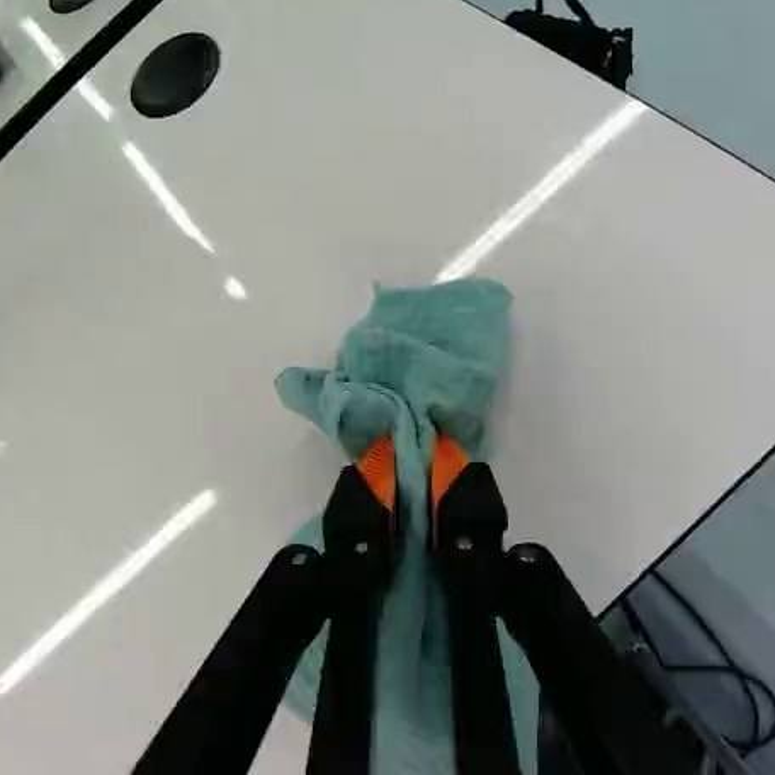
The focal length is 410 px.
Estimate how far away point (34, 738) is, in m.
0.237
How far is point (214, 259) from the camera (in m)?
0.294
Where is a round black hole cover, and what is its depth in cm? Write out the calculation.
Position in the image: (174, 77)
Opposite edges: (138, 111), (210, 39)
Apparent size = √((210 − 138)² + (111 − 39)²) = 102 px
Actual size ≈ 8.8 cm
Distance from the camera = focal length × actual size ÷ apparent size = 410 × 8.8 ÷ 102 = 35.4 cm
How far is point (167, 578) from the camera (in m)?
0.245
